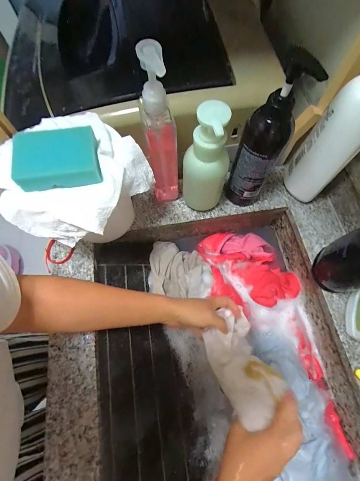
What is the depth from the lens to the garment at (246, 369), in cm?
39.0
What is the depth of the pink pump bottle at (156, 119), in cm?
35.2
